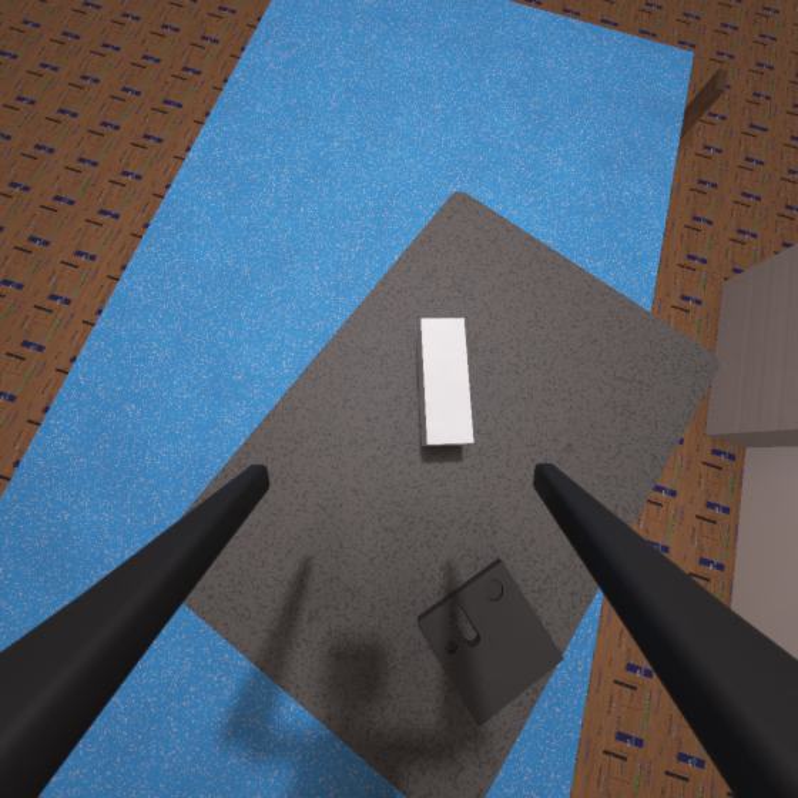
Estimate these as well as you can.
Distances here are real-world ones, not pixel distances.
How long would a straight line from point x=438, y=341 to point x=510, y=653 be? about 308 mm
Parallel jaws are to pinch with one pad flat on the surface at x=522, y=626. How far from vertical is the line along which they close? about 0 deg
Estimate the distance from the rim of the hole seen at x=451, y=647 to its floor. about 6 mm
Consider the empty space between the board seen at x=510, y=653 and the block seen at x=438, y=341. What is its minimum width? about 121 mm
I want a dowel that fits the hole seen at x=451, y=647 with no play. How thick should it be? about 11 mm
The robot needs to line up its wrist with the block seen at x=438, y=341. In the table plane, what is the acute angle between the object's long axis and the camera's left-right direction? about 88 deg
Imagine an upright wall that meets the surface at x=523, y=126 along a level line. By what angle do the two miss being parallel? about 90 deg
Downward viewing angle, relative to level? about 79 deg
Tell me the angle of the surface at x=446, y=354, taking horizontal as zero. about 0 deg
